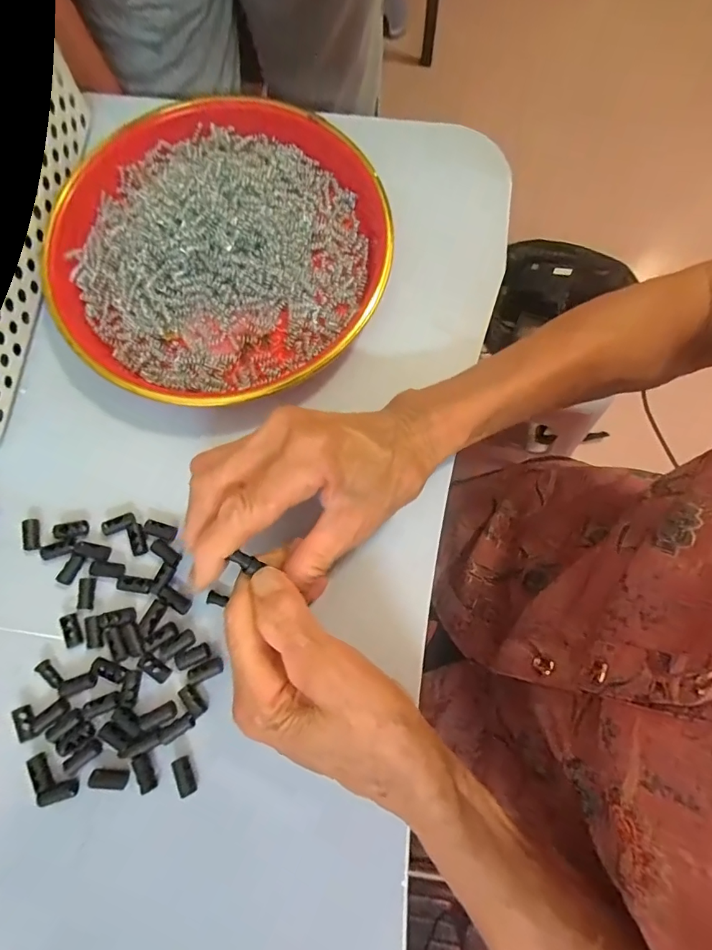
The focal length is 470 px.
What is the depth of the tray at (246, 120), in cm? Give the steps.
Endpoints: (42, 246), (394, 246)
Physical span ≈ 23.3 cm
Span in pixels = 394 - 42 = 352 px
Distance = focal length × physical span / span in pixels = 470 × 23.3 / 352 = 31.1 cm
